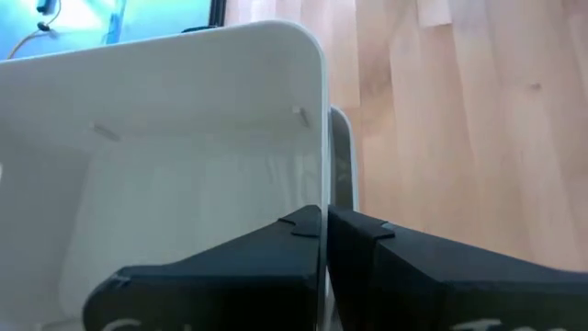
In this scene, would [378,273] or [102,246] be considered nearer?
[378,273]

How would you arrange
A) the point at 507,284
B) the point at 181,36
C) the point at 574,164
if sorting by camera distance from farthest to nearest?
the point at 574,164, the point at 181,36, the point at 507,284

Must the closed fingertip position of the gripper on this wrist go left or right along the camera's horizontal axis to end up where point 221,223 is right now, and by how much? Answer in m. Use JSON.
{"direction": "left", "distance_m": 0.064}

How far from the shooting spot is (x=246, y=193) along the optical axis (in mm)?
215

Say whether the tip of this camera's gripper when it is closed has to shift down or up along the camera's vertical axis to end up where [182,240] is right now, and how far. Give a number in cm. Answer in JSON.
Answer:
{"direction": "down", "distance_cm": 3.4}

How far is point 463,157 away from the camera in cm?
40.4

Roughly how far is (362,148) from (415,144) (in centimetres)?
7.5

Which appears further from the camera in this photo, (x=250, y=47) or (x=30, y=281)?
(x=30, y=281)

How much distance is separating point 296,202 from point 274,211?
0.056 feet

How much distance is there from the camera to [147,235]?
0.740 feet

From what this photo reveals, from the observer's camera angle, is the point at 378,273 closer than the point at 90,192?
Yes

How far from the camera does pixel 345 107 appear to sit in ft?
1.546

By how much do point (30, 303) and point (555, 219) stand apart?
20.83 inches

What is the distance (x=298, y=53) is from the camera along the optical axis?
0.523 ft

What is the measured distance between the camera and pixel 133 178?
0.238 meters

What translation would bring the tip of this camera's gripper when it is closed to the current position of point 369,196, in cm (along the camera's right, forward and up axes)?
(9.4, 31.1, -2.1)

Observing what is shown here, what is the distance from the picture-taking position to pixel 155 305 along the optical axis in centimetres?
3.5

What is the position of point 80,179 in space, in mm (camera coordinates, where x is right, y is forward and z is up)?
(-181, 247, -10)

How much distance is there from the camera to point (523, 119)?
398mm

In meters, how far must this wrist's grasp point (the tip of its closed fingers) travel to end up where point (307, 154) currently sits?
0.107

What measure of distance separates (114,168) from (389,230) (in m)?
0.245

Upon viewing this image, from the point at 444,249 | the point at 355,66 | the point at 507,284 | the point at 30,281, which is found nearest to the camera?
the point at 507,284

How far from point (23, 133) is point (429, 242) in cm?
28.8

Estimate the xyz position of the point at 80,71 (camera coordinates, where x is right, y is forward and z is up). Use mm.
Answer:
(-134, 183, 60)

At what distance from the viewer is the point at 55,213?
233 millimetres

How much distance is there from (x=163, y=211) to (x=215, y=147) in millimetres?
63

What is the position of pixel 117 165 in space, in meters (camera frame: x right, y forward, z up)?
(-0.148, 0.244, 0.003)
